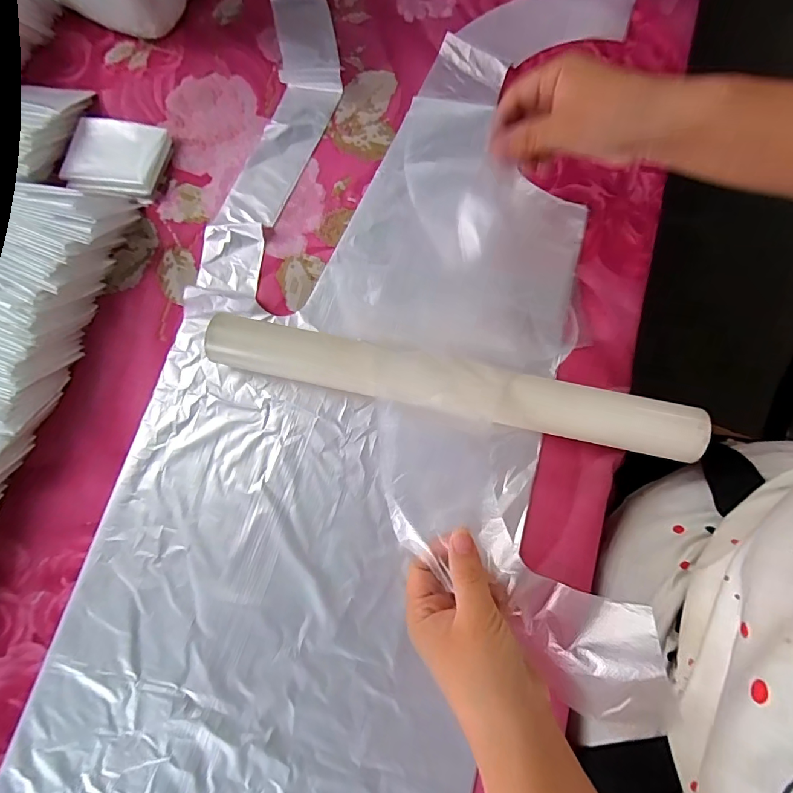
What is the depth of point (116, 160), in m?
0.387
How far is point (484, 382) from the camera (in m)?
0.306
